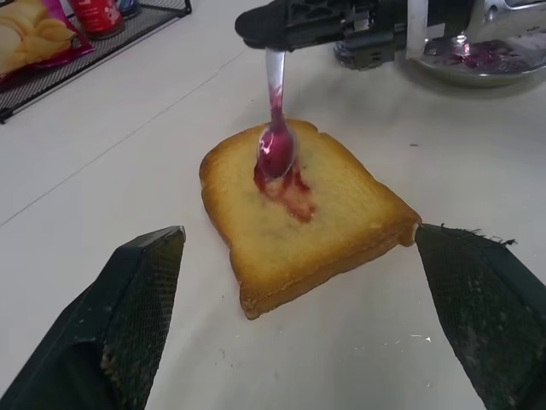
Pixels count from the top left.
<question>Can you estimate how far pixel x=479, y=342 is from the spoon at x=275, y=128?</question>
<answer>17.1 cm.</answer>
<question>How far away from the viewer does the spoon at x=275, y=128 sit?</question>
<answer>21.6 cm.</answer>
<question>What depth does the camera see pixel x=287, y=199 at?</question>
<answer>20.8 cm.</answer>
<question>From the camera's point of view, is pixel x=49, y=209 more than 10 cm away? (Y/N)</question>
<answer>Y.</answer>
<question>Looking at this photo, is pixel x=147, y=333 or pixel x=176, y=271 farther from where the picture was taken?</question>
<answer>Pixel x=176, y=271.</answer>
<question>How distant is pixel x=176, y=271 from pixel x=147, y=333?</question>
<answer>2.7 cm.</answer>
<question>Tell me how far into the scene pixel x=450, y=254 sits, measured from the camera.</question>
<answer>8.4 cm.</answer>
<question>distance pixel x=287, y=199 and pixel x=160, y=239</question>
<answer>12.8 cm.</answer>
